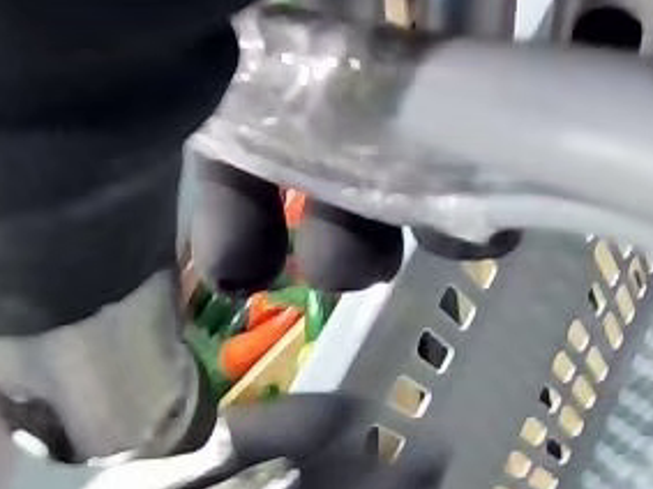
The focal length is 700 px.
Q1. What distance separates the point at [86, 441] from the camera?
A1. 9cm

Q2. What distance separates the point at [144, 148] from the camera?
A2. 6cm

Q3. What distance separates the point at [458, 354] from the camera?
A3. 26cm

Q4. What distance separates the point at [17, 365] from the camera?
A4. 8cm

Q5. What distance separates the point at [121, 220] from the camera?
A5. 7cm

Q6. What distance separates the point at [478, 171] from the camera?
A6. 9cm

